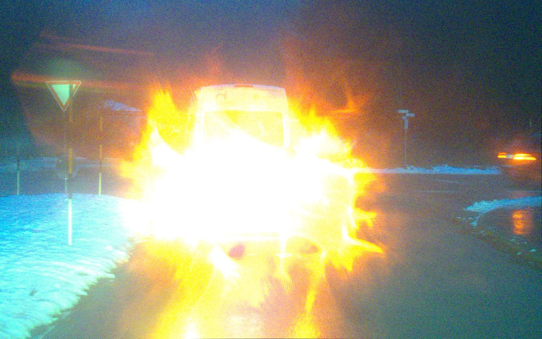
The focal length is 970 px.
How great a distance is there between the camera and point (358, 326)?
27.1ft

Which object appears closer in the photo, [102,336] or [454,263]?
[102,336]

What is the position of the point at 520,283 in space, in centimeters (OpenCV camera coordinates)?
(290, 135, 1114)

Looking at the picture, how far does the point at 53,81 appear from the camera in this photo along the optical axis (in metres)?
23.3

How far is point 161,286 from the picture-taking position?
1070cm

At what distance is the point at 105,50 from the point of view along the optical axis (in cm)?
2337

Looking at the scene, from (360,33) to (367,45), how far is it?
1.13m

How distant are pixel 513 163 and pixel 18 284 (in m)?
23.6

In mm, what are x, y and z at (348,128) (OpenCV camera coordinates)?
(4973, -2365, 60848)

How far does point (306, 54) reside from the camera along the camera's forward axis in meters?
61.8

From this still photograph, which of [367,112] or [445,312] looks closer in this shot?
[445,312]

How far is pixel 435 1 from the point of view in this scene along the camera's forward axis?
5675cm

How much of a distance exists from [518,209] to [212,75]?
803 centimetres

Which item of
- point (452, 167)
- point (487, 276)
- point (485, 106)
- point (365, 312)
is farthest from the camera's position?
point (485, 106)

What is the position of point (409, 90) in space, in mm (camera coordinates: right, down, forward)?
(7328, -3932, 50525)

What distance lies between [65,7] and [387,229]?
33.1ft

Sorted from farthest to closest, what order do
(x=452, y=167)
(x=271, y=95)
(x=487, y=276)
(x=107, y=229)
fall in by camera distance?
1. (x=452, y=167)
2. (x=271, y=95)
3. (x=107, y=229)
4. (x=487, y=276)

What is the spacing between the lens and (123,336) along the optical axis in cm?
790

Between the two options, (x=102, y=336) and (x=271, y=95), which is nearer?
(x=102, y=336)

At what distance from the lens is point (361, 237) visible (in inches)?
630

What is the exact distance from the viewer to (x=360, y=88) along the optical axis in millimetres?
60076

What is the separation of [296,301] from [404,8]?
48.5 meters

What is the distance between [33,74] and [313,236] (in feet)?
45.5
